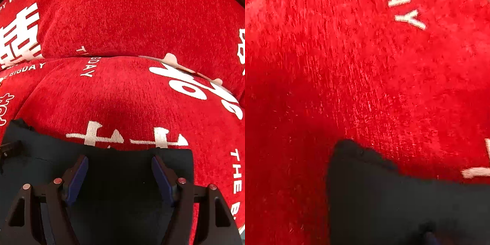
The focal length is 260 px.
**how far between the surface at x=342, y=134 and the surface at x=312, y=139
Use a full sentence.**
Measured point to point, the surface at x=342, y=134 and the surface at x=312, y=139 are 2.0 cm apart.

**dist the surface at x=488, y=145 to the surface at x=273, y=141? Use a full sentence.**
Measured in 3D, the distance from the surface at x=488, y=145 to the surface at x=273, y=141 is 17.1 cm.

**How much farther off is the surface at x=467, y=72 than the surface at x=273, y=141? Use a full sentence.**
Along the viewing axis, the surface at x=467, y=72 lies beyond the surface at x=273, y=141 by 7.4 cm.

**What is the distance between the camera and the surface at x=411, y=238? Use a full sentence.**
The distance between the camera and the surface at x=411, y=238 comes out to 11.6 cm.

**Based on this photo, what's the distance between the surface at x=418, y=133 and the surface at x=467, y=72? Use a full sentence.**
The straight-line distance between the surface at x=418, y=133 and the surface at x=467, y=72 is 9.9 cm.

